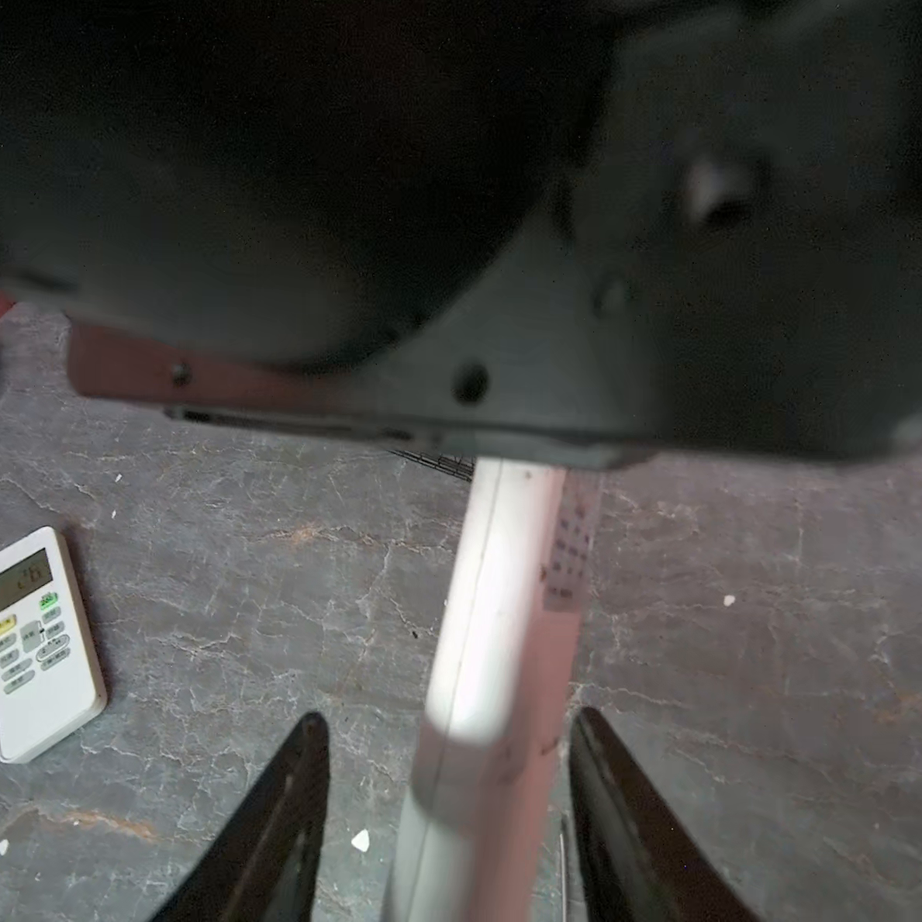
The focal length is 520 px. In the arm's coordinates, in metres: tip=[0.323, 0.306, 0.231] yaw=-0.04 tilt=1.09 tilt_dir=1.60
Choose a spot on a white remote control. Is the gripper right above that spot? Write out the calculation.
White remote control: pixel (44, 684)
Spot straight below the gripper: (435, 742)
Gap right in the image ≈ -0.252 m
Gap up in the image ≈ 0.058 m
Image right, in the arm's axes = (cos(yaw), sin(yaw)) = (cos(-0.04), sin(-0.04)) = (0.999, -0.040)
Image up, in the arm's axes = (-sin(yaw), cos(yaw)) = (0.040, 0.999)
Move = gap right * image right + gap up * image up = -0.252 * (0.999, -0.040) + 0.058 * (0.040, 0.999) = (-0.249, 0.068) m
Goal = tip + move = (0.323, 0.306) + (-0.249, 0.068) = (0.074, 0.374) m
Distance to move = sqrt((-0.249)^2 + 0.068^2) = 0.258 m
Lined up (within 0.02 m)? 0.258 >= 0.02, so no
